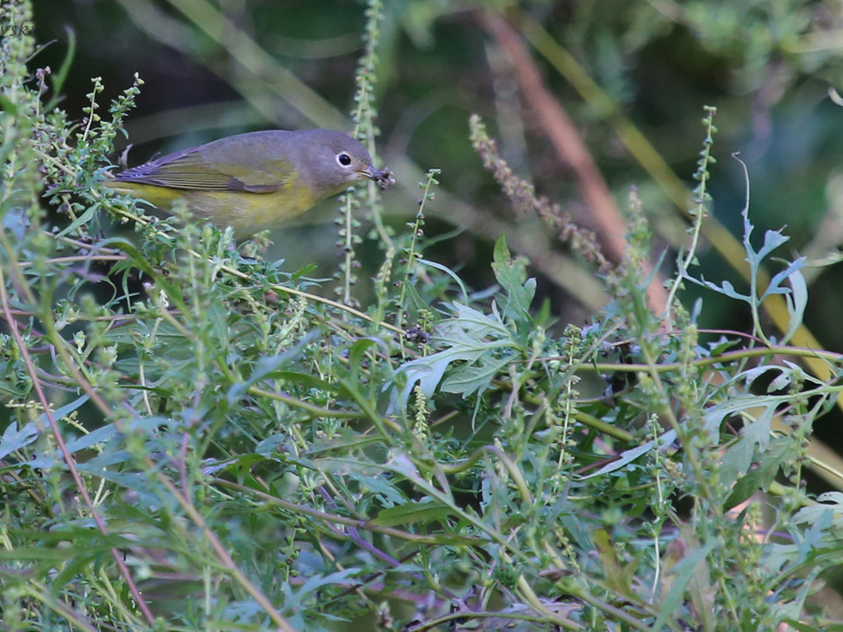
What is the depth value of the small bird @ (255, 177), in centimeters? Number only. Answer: 54.8
